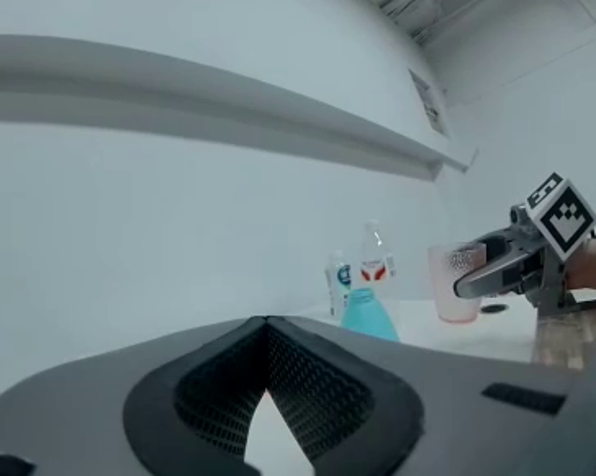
depth reading for point [369, 175] = 4 feet
point [377, 157] camera depth = 4 feet
point [413, 43] minus point [164, 367] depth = 7 feet
nearer of point [410, 113] and point [244, 326] = point [244, 326]
true distance point [369, 175] to point [410, 113] = 2 feet
